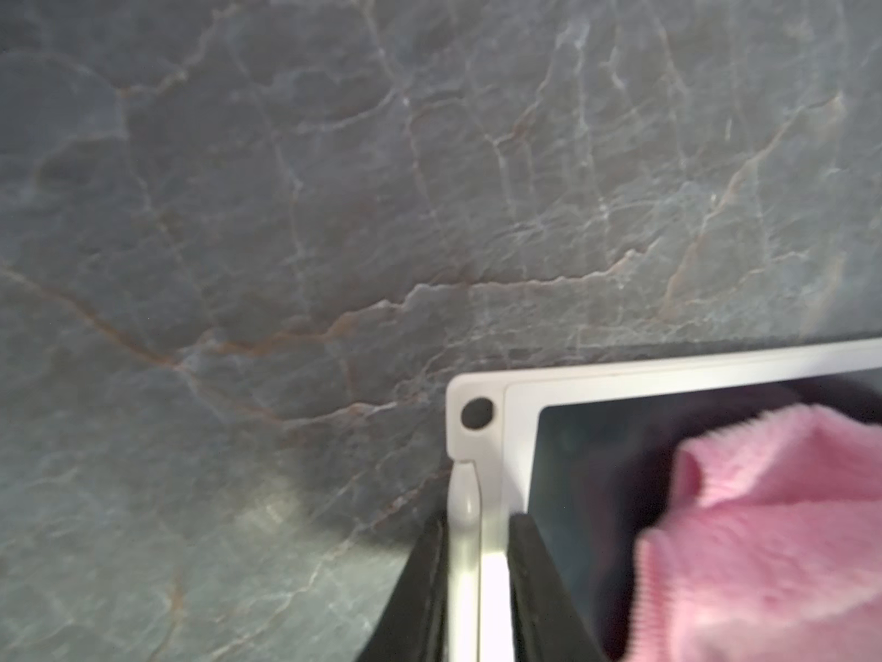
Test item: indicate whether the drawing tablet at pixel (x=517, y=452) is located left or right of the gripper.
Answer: right
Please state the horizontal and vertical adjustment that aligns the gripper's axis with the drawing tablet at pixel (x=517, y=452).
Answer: 0.012 metres right / 0.021 metres up
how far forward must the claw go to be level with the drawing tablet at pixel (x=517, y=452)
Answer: 0.005 metres
